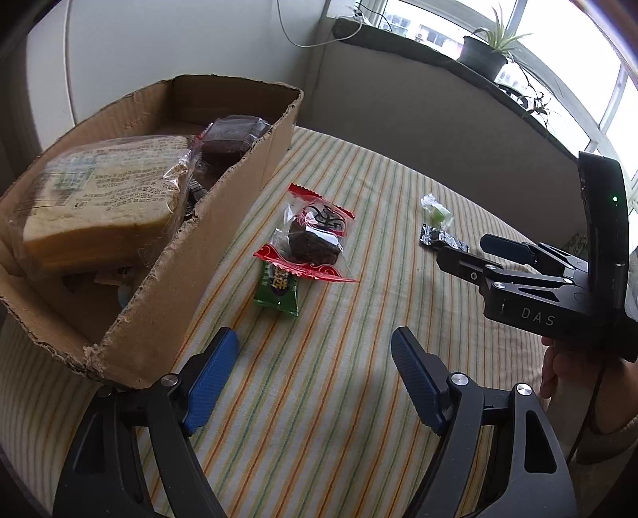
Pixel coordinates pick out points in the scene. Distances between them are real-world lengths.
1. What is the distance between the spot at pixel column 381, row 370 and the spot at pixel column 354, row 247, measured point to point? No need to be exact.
8 cm
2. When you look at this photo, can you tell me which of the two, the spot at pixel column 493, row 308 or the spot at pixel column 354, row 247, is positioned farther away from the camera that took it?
the spot at pixel column 354, row 247
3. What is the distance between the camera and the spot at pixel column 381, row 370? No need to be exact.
12 cm
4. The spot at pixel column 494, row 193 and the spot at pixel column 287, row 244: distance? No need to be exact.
74 cm
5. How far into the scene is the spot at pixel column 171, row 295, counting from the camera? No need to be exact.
8 cm
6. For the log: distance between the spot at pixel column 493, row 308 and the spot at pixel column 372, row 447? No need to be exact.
9 cm
